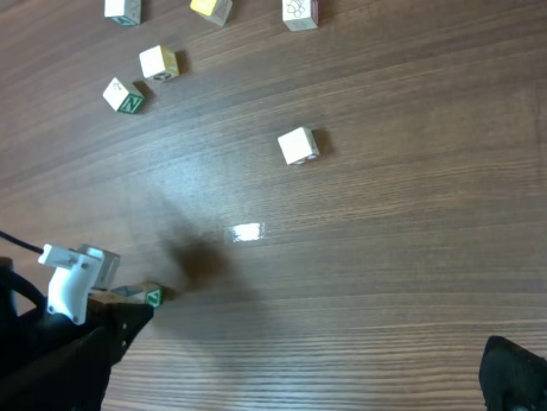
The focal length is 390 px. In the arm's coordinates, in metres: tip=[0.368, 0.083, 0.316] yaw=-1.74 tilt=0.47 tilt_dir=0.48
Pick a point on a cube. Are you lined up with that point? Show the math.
Cube: pixel (297, 141)
Going straight down, the gripper lands at: (387, 230)
Error right in the image ≈ -0.092 m
Error up in the image ≈ 0.092 m
Image right, in the arm's axes = (cos(yaw), sin(yaw)) = (cos(-1.74), sin(-1.74)) = (-0.168, -0.986)
Image up, in the arm's axes = (-sin(yaw), cos(yaw)) = (0.986, -0.168)
Move = error right × image right + error up × image up = -0.092 × (-0.168, -0.986) + 0.092 × (0.986, -0.168) = (0.106, 0.075) m
Goal = tip + move = (0.368, 0.083) + (0.106, 0.075) = (0.474, 0.158) m
Distance to move = √(0.106² + 0.075²) = 0.130 m
Lined up (within 0.02 m)? 0.130 ≥ 0.02, so no
